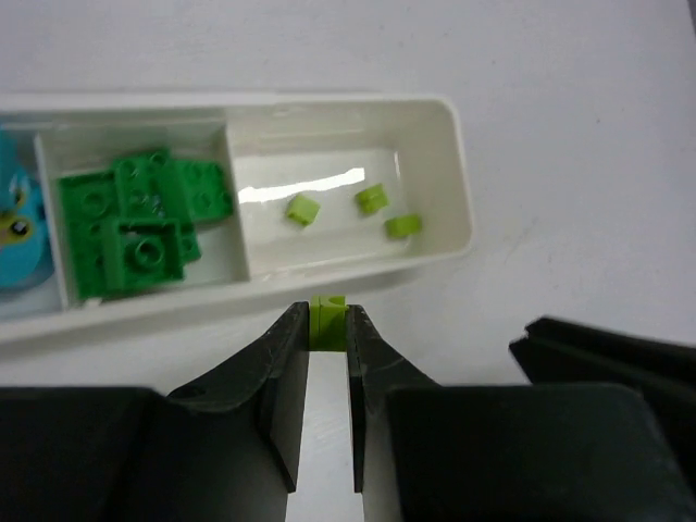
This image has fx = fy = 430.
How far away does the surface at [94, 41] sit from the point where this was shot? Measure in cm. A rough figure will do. 24 centimeters
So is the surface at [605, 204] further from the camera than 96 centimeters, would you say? no
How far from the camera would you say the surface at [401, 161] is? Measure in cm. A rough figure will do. 30 centimeters
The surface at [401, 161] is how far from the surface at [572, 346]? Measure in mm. 166 millimeters
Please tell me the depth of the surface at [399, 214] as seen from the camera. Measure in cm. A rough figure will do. 30 centimeters
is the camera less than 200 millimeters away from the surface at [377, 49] no
